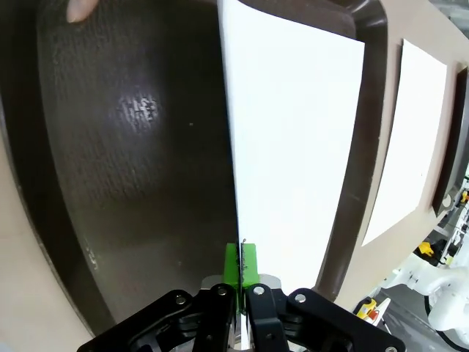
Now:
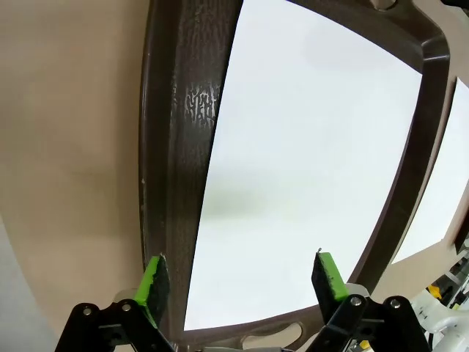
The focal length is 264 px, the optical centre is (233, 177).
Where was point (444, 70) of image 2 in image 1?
[382, 35]
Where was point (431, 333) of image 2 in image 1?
[426, 295]
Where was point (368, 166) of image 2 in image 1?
[302, 163]
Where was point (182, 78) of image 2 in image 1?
[54, 128]
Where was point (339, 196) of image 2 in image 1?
[272, 202]
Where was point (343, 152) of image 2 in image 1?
[264, 156]
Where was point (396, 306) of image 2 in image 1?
on the gripper
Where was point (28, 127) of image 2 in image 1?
out of view
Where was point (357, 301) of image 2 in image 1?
on the gripper
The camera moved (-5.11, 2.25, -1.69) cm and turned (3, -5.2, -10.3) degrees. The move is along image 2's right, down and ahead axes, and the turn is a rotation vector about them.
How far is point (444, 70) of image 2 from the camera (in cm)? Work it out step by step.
In image 1: (382, 35)
Lens distortion: too large to triangulate
Depth ≈ 19.9 cm
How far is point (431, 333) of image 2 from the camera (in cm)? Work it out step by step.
In image 1: (426, 295)
Lens distortion: too large to triangulate
Depth ≈ 64.4 cm
